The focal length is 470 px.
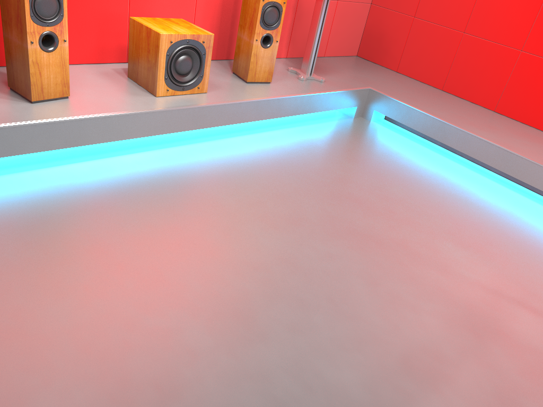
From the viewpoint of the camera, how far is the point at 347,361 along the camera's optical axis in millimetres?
1618

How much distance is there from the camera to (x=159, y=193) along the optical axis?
7.59 feet

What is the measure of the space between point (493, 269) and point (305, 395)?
131cm

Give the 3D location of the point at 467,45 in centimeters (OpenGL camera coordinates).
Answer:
(164, 132, -394)

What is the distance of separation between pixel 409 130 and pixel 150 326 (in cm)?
291

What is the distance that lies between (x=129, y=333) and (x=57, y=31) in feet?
5.06

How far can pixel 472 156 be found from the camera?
3298 millimetres

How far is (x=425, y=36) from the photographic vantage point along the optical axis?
13.7ft

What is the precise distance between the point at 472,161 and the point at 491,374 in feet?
7.11

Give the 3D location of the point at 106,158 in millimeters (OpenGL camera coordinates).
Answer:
(-880, 239, -2505)

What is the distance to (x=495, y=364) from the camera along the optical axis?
1.74 metres

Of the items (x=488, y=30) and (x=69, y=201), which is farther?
(x=488, y=30)

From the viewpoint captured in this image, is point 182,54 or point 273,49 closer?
point 182,54

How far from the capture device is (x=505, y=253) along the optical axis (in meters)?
2.45

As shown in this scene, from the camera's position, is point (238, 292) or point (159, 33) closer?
point (238, 292)

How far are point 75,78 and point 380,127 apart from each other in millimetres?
2270

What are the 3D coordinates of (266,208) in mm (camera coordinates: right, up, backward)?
(-26, -23, -2383)

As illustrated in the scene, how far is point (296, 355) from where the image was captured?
160cm

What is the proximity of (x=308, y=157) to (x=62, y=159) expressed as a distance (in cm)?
145

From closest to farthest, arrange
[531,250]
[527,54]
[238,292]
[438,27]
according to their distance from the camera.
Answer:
1. [238,292]
2. [531,250]
3. [527,54]
4. [438,27]

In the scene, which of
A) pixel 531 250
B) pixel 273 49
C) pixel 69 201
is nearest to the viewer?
pixel 69 201

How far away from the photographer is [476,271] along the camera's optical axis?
7.38 feet

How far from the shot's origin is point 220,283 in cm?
183
